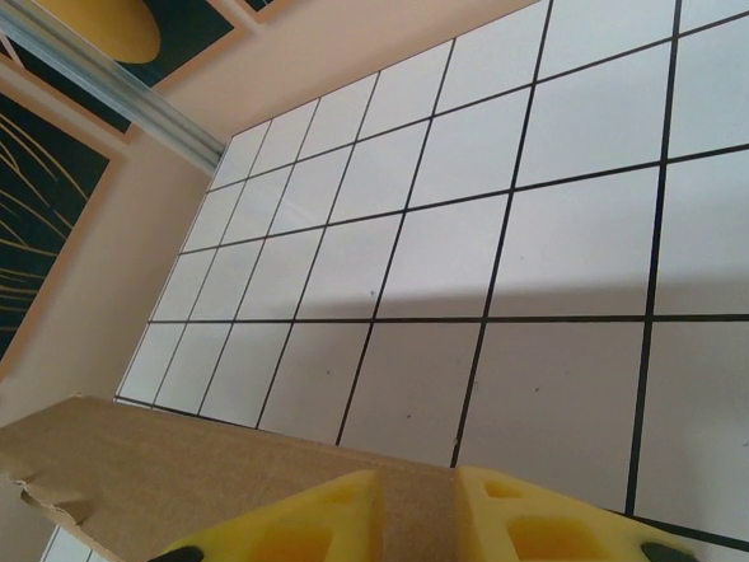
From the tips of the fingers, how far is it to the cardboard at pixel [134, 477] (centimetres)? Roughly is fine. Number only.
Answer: 13
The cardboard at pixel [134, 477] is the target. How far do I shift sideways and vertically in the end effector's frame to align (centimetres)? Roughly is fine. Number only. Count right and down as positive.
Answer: (-10, 6)
